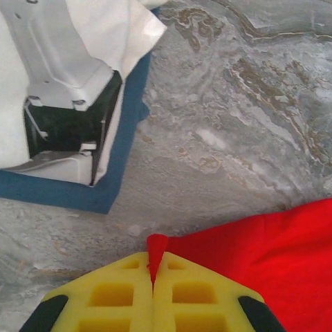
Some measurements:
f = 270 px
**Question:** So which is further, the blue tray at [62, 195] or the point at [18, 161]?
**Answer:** The blue tray at [62, 195] is more distant.

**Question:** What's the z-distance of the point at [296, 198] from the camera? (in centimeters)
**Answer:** 29 centimeters or so.

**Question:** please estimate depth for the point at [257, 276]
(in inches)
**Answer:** The point at [257, 276] sits about 10 inches away.

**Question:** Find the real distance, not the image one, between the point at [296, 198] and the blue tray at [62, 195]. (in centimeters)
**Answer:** Straight line: 23 centimeters.

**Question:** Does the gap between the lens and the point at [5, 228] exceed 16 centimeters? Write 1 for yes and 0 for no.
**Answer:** 1

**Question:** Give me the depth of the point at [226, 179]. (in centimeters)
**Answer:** Around 27 centimeters.

